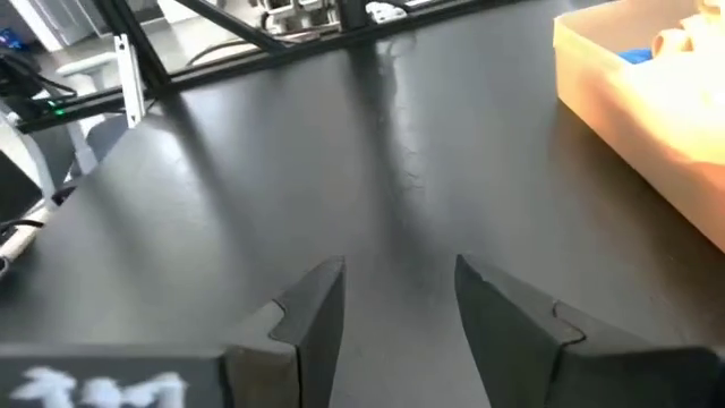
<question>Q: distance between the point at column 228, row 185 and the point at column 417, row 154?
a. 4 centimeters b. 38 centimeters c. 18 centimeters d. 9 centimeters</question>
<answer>c</answer>
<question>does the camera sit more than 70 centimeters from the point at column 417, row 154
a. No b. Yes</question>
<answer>a</answer>
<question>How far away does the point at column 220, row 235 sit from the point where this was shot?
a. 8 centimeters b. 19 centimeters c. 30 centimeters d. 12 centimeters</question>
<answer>c</answer>
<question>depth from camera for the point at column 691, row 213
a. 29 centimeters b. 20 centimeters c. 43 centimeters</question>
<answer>b</answer>
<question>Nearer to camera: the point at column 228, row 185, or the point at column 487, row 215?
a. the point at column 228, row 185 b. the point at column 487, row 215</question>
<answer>b</answer>
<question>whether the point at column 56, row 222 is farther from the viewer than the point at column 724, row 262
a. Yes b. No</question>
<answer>a</answer>
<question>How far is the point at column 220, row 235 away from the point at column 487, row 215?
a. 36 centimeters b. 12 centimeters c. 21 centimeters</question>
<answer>c</answer>
